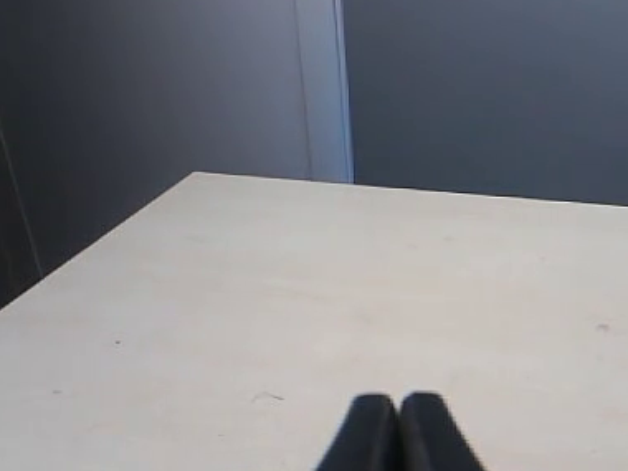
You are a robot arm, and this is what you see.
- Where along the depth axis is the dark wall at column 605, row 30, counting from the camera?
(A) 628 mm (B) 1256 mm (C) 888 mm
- (C) 888 mm
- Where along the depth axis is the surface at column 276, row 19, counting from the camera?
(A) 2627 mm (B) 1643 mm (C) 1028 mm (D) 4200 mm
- (C) 1028 mm
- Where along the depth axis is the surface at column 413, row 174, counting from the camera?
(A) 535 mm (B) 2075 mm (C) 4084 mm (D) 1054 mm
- (D) 1054 mm
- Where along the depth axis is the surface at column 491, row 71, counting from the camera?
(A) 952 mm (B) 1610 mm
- (A) 952 mm
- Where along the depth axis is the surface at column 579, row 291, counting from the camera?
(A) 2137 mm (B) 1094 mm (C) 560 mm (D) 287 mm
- (C) 560 mm
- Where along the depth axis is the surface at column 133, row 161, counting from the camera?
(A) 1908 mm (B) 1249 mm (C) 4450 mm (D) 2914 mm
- (B) 1249 mm
